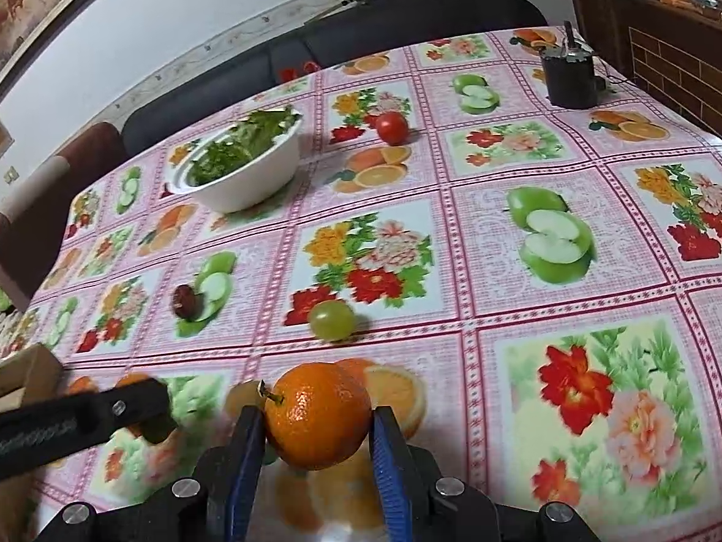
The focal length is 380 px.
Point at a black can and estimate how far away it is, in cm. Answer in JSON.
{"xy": [569, 75], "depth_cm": 23.9}
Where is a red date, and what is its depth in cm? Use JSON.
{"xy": [184, 300], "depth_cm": 27.2}
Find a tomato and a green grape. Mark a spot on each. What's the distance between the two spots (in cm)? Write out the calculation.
Tomato: pixel (392, 128), depth: about 31.7 cm
Green grape: pixel (332, 320), depth: about 19.7 cm
Difference in the image plane: about 19.0 cm
Depth difference = 31.7 - 19.7 = 12.0 cm
Total distance = sqrt(difference in the image plane^2 + depth difference^2) = sqrt(19.0^2 + 12.0^2) = 22.5 cm
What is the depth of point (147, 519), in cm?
6.3
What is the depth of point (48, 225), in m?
1.25
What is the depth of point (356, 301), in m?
0.22
